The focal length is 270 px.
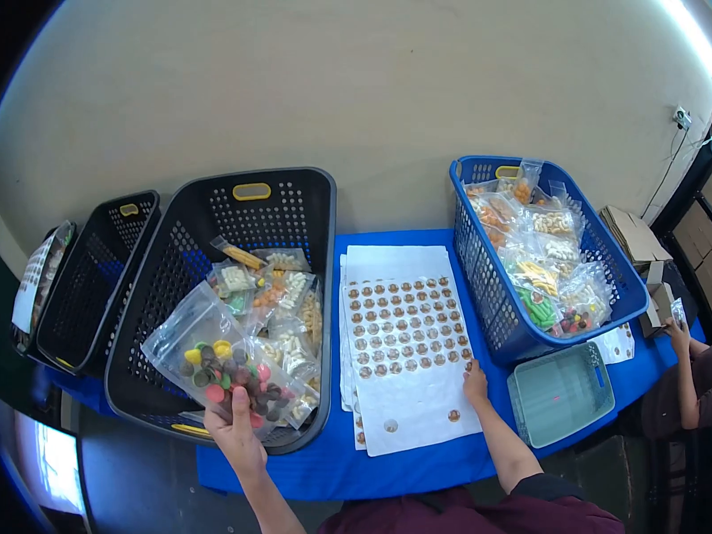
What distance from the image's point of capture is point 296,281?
72.5 cm

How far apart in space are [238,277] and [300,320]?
0.652 ft

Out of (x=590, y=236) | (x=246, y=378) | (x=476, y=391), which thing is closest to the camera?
(x=246, y=378)

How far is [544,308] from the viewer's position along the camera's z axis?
1.605 feet

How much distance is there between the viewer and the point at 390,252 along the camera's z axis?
872mm

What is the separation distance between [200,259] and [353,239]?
491 mm

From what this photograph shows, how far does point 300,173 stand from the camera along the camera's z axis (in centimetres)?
59.2

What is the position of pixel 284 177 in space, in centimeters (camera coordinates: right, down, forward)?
(-17.2, -20.8, 60.4)

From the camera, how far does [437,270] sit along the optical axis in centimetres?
83.1

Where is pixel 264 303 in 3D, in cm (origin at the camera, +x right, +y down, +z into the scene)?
(-23.4, 9.0, 66.1)

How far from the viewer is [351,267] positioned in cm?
84.7

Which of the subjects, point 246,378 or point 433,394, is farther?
point 433,394

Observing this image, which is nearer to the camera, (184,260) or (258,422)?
(258,422)

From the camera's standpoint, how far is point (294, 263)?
2.502 feet

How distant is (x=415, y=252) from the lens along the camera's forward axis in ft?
2.86

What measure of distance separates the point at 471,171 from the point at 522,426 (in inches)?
27.78

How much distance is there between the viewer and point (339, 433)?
561 millimetres

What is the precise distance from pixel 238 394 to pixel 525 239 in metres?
0.69

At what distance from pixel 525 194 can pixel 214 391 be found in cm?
90.3

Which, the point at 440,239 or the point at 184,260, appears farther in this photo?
the point at 440,239

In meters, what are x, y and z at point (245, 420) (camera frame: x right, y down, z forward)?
(-0.115, 0.152, 0.227)

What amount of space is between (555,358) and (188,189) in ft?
3.57

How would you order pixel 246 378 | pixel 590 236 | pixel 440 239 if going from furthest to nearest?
pixel 440 239
pixel 590 236
pixel 246 378
